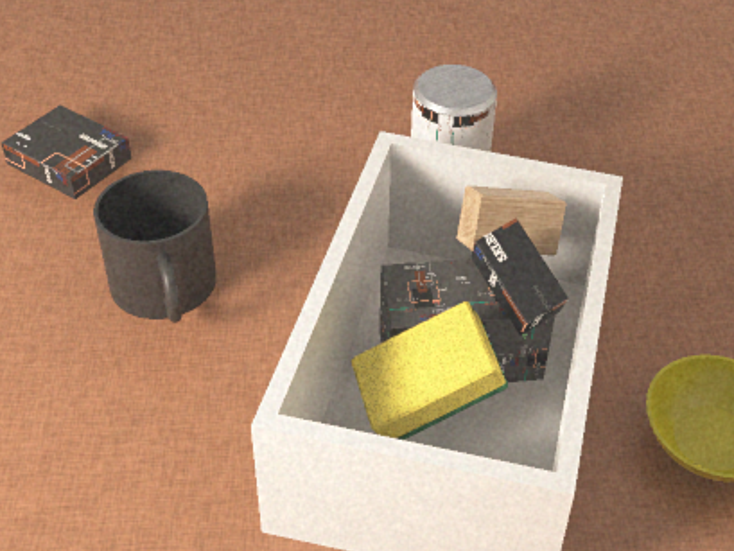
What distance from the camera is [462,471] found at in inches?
26.03

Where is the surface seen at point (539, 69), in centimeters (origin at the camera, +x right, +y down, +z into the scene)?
(18.6, -22.3, 115.4)

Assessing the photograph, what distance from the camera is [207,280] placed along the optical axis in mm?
909

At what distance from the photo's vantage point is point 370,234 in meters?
0.87

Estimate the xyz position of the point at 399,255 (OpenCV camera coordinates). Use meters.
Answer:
(0.029, -0.017, 0.952)

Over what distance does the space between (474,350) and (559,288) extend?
75mm

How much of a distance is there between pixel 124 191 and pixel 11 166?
18.4 cm

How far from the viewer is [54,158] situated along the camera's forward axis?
100.0cm

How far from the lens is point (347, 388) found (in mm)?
852

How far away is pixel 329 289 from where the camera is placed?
76.3 centimetres

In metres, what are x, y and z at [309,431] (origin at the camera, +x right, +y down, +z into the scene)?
(-0.034, 0.095, 0.682)

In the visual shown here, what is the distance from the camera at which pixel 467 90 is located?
3.091 feet

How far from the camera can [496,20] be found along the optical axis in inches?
47.99

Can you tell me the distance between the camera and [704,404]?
83.7 cm
